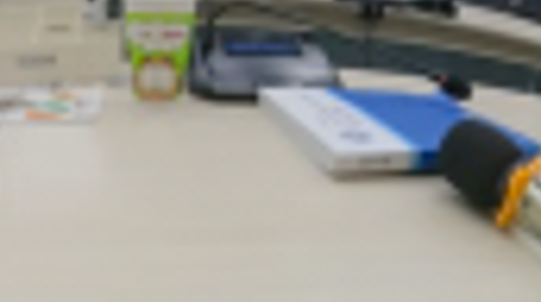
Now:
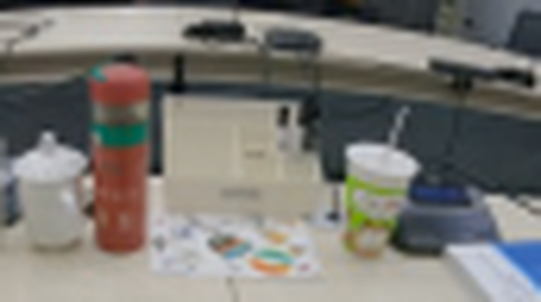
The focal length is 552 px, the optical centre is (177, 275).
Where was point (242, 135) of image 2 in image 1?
[48, 12]
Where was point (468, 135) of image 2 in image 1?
hidden
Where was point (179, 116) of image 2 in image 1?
out of view
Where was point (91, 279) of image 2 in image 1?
out of view
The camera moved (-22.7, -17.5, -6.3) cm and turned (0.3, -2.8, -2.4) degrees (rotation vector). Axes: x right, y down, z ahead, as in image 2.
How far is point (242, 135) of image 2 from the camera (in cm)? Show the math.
In image 1: (48, 12)
Lens distortion: too large to triangulate
Depth ≈ 79.0 cm
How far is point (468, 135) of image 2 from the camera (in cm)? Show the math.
In image 1: hidden, so can't triangulate
Depth ≈ 220.4 cm
